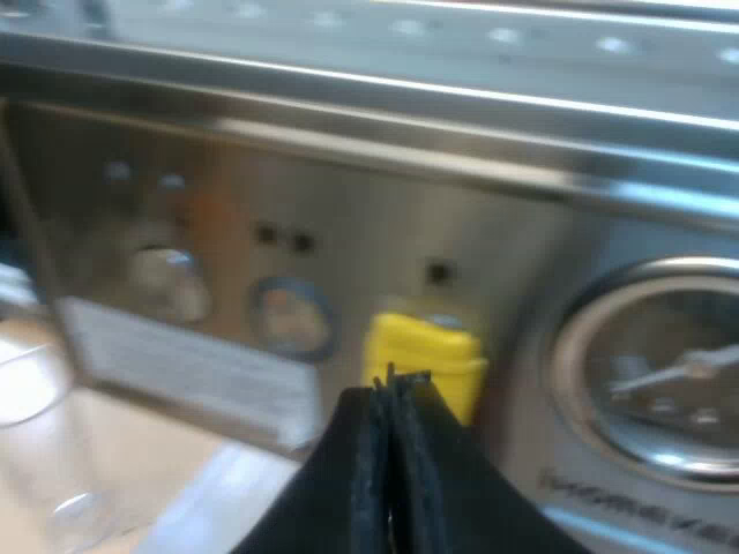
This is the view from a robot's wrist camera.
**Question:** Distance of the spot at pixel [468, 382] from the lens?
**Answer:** ~12.5 cm

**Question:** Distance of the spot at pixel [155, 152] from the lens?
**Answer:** ~13.2 cm

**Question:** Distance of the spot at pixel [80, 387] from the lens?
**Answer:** ~18.8 cm

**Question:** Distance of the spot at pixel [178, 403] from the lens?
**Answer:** ~17.5 cm

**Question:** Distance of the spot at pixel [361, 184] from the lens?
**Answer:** ~11.7 cm

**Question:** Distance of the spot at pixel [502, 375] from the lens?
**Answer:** ~12.6 cm

